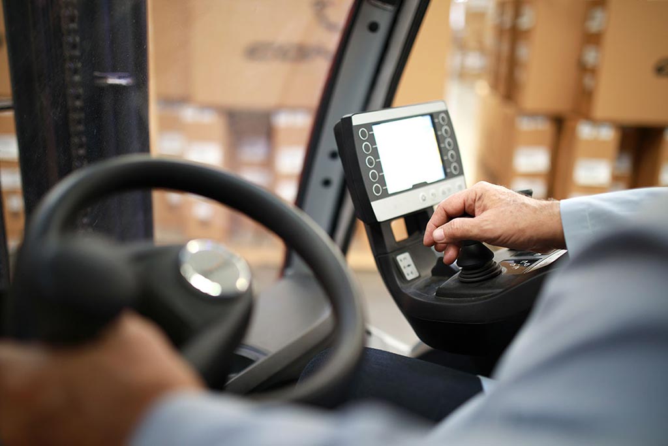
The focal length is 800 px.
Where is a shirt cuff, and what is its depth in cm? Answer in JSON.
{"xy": [576, 223], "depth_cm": 99.9}
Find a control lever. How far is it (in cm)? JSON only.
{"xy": [476, 261], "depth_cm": 107.1}
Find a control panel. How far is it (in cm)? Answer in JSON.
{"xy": [414, 270], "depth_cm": 116.3}
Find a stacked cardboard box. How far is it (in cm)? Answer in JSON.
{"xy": [197, 148], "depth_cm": 219.6}
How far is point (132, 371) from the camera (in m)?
0.641
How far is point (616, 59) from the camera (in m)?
2.515
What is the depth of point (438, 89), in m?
2.064
